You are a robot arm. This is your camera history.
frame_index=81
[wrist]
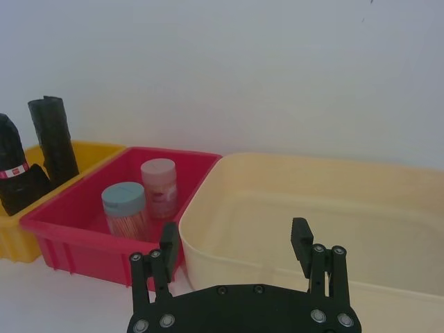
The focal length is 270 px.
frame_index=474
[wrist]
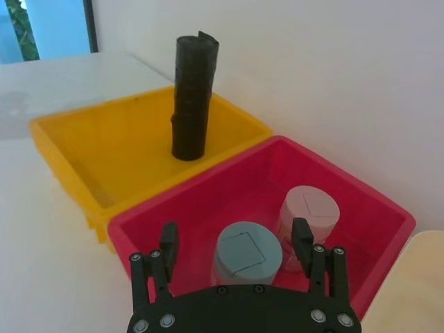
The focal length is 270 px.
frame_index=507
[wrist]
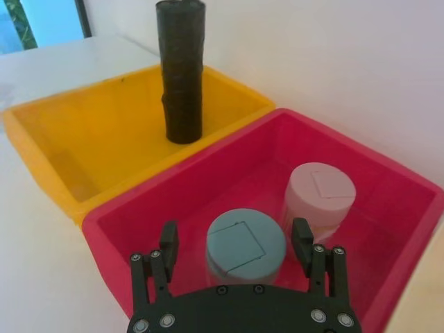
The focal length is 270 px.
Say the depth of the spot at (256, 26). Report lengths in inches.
14.3

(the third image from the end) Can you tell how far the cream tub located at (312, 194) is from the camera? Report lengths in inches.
15.4

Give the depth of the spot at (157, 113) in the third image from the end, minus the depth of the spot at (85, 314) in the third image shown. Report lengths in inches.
10.6

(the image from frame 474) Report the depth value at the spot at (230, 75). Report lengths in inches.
17.0

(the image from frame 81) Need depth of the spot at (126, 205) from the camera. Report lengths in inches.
11.3

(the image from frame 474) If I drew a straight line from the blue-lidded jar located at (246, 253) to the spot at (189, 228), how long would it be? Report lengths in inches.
4.5

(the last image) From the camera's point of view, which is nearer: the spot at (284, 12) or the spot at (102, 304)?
spot at (102, 304)

